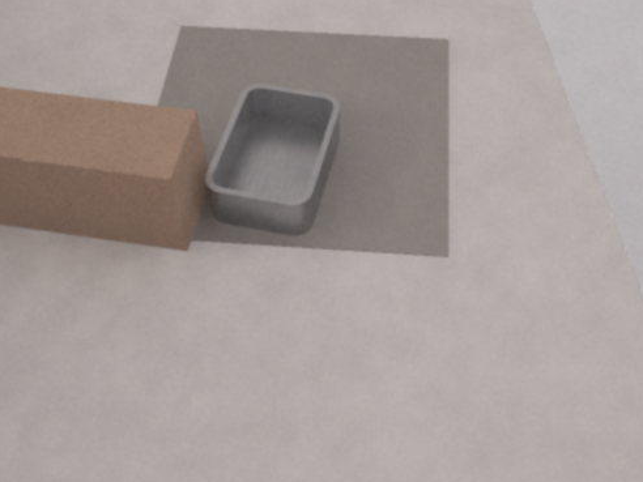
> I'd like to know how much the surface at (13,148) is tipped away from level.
around 0°
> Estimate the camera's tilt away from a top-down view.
around 36°
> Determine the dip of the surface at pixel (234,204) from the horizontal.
around 90°
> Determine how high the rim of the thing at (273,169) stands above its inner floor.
around 4.5 centimeters
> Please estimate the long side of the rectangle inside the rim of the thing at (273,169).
around 15.1 centimeters
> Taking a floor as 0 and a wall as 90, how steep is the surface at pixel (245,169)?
around 0°
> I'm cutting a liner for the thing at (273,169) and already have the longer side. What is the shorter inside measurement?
around 10.0 centimeters
